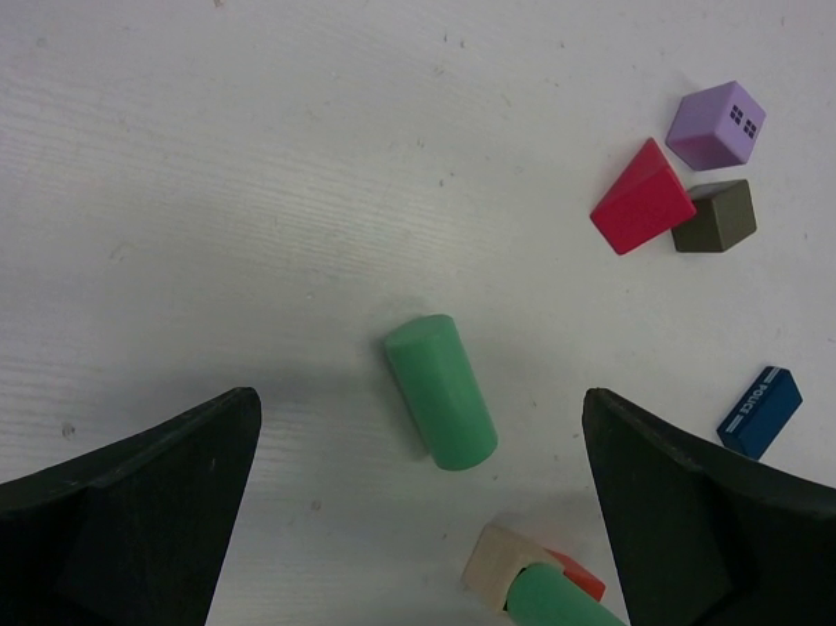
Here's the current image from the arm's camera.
Question: Pushing the red block seen at (647, 203) leftward: does that bring it nearer the image centre?
Answer: yes

Question: If the red block seen at (647, 203) were pushed directly toward the centre of the photo, which way would it move in the image, right or left?
Answer: left

